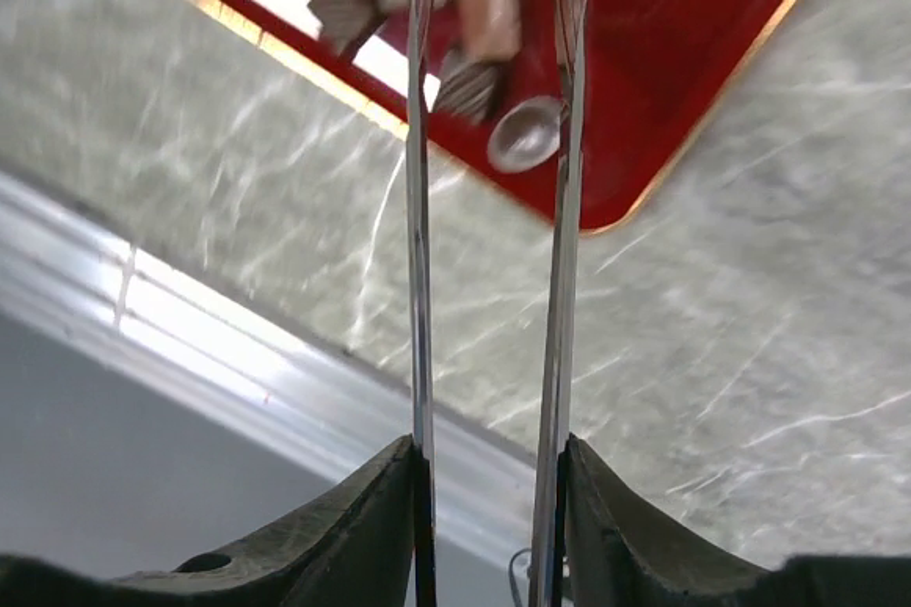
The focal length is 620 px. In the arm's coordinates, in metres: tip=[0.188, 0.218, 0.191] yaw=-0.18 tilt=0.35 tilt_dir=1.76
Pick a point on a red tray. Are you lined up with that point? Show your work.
Red tray: at (665, 58)
Going straight down, the gripper lands at: (550, 237)
Error right in the image ≈ 0.045 m
Error up in the image ≈ 0.072 m
Image right, in the arm's axes = (cos(yaw), sin(yaw)) = (cos(-0.18), sin(-0.18)) = (0.984, -0.179)
Image up, in the arm's axes = (-sin(yaw), cos(yaw)) = (0.179, 0.984)
Move = error right × image right + error up × image up = 0.045 × (0.984, -0.179) + 0.072 × (0.179, 0.984) = (0.057, 0.063) m
Goal = tip + move = (0.188, 0.218) + (0.057, 0.063) = (0.245, 0.281) m
Distance to move = √(0.057² + 0.063²) = 0.085 m
Lined up (within 0.02 m)? 0.085 ≥ 0.02, so no
